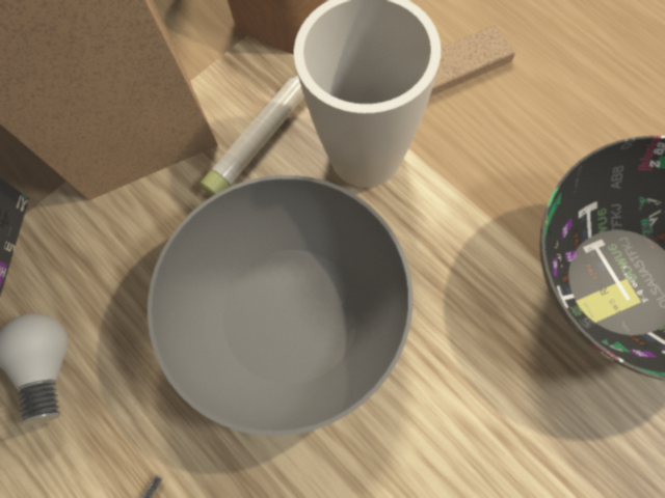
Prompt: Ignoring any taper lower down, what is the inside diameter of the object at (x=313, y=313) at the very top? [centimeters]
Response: 11.4 cm.

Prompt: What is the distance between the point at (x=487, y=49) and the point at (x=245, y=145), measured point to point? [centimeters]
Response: 15.1 cm.

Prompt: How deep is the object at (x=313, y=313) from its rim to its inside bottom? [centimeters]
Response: 4.0 cm.

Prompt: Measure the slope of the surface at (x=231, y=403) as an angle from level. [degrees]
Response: 59 degrees.

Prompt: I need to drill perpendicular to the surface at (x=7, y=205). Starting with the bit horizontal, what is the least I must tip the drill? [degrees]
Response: 0 degrees.

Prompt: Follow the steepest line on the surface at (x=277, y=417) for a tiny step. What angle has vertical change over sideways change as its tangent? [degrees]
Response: 60 degrees.

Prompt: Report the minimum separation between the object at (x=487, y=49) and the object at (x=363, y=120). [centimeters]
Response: 2.4 cm.

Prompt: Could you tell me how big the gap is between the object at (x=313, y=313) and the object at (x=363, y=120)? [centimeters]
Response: 1.5 cm.

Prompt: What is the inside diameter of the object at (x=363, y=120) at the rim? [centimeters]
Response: 5.2 cm.

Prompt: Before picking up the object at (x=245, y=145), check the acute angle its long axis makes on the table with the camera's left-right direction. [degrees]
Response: 54 degrees.

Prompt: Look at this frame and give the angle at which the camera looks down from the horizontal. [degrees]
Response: 71 degrees.

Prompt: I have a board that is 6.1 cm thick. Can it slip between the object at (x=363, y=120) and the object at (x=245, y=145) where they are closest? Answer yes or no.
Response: No.

